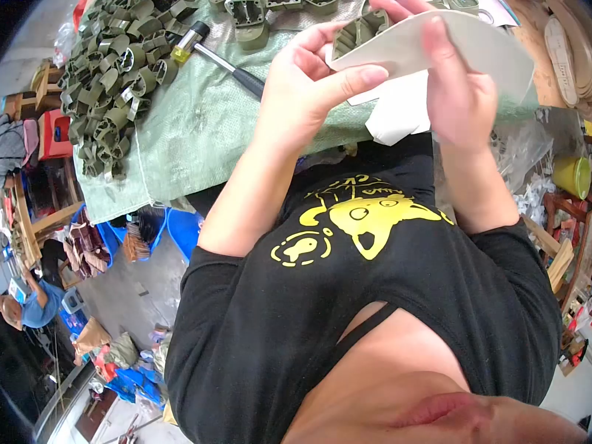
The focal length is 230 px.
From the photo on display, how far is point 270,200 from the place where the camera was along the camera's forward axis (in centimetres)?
25.5

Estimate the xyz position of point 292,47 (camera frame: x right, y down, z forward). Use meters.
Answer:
(-0.005, -0.135, 0.139)

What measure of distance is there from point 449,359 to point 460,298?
0.051 metres

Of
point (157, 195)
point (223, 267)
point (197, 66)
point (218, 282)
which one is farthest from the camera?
point (157, 195)

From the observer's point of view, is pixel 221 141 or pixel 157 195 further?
pixel 157 195

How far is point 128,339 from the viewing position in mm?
1940

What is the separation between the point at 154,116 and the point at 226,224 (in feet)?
0.921

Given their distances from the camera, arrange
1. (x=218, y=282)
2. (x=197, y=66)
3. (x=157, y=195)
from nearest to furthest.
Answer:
(x=218, y=282)
(x=197, y=66)
(x=157, y=195)

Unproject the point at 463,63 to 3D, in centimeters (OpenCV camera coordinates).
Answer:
(10.6, -10.4, 9.0)

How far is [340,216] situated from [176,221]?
1132 mm

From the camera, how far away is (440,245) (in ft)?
0.600

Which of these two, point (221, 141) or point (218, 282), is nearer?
point (218, 282)

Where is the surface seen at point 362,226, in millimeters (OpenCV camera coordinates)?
(70, 4, 234)

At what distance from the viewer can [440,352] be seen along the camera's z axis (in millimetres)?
128

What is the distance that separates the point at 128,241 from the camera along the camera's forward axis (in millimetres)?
1159

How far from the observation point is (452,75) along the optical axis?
94 mm

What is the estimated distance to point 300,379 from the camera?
0.463 feet

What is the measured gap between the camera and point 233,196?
252 mm

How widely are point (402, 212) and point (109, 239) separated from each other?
197.4 centimetres

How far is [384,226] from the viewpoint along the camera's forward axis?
219 millimetres

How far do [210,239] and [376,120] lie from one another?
29.7 centimetres

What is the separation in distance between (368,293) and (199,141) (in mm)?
338
